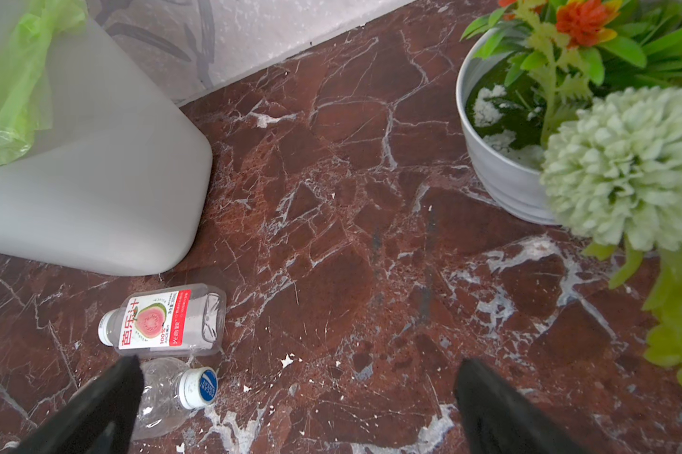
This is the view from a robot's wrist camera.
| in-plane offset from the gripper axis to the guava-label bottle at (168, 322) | 5.0 inches to the left / 6.9 inches down |
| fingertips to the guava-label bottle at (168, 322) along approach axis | 7.0 inches |
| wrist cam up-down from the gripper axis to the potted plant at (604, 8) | 3.6 inches up |
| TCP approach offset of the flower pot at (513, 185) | 4.7 inches |
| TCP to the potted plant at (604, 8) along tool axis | 4.2 inches |
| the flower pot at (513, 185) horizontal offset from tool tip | 5.5 inches to the right |
